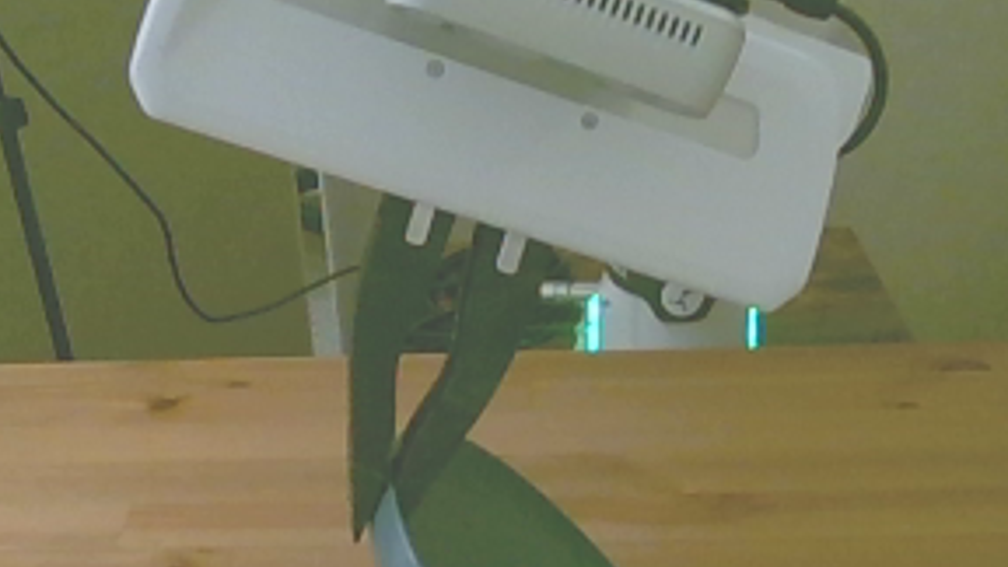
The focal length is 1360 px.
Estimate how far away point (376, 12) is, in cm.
36.7
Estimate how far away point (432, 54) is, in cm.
37.1
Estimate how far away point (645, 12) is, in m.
0.376
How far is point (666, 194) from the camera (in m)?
0.388
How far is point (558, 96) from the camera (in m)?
0.378
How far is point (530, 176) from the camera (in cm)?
38.1
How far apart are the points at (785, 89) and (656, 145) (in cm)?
4.1
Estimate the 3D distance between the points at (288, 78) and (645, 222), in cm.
10.7
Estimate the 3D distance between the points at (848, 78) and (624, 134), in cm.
7.5
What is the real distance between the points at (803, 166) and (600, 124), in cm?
6.1
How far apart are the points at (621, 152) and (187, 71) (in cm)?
12.1
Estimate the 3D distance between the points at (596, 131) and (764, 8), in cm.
6.5
